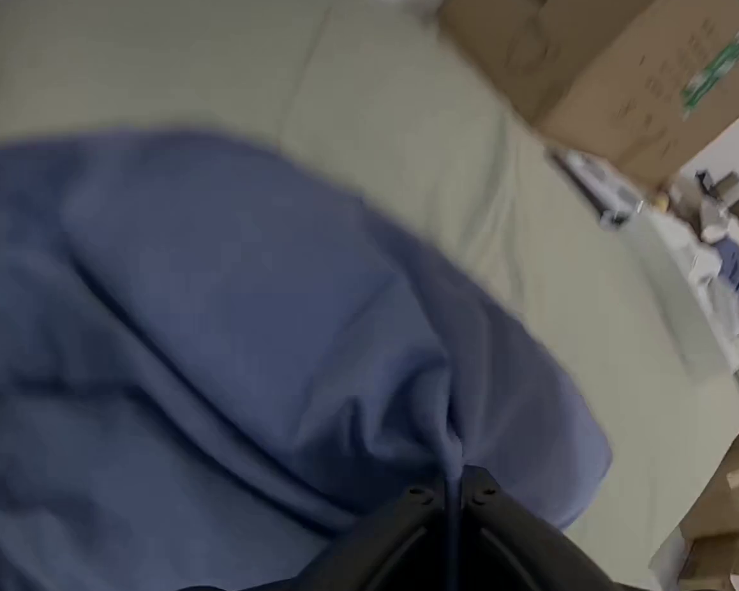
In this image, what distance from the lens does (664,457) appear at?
0.24 m

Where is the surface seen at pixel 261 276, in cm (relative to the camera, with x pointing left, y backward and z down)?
(5.3, -17.6, -0.9)

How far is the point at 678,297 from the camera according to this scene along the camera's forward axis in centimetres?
36.3

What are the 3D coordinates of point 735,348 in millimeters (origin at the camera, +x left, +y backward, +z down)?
(-516, -328, 72)

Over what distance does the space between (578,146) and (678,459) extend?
0.58 meters

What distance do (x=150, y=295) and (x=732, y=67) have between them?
0.93 metres

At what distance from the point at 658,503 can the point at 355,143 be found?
0.42m

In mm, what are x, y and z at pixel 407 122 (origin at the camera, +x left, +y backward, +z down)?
(-33, -356, -182)

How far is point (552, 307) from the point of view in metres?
0.29

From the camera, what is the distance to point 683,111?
0.48 metres

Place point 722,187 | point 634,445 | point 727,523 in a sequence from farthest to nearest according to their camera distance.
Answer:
point 722,187 → point 727,523 → point 634,445

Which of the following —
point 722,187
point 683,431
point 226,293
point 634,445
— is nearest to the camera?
point 226,293

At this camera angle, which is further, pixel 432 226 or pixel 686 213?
pixel 686 213

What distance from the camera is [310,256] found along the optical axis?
18.8cm

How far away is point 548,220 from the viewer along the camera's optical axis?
1.201 feet

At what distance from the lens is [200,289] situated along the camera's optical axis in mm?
163

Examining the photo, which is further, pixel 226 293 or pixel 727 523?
pixel 727 523

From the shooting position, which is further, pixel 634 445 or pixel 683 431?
pixel 683 431

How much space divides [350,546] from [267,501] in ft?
0.32

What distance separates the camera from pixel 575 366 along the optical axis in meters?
0.26

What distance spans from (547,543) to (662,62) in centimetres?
71.7

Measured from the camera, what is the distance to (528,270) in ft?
0.99

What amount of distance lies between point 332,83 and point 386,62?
0.439 feet
